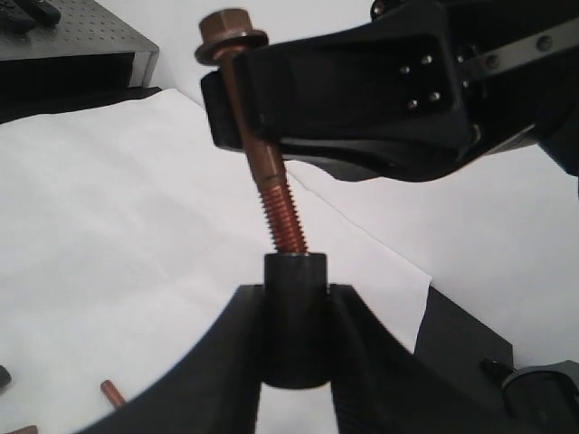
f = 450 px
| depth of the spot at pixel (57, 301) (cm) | 41.8 |
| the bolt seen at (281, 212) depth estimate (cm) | 12.0 |
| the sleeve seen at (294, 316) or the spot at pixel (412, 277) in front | sleeve seen at (294, 316) |
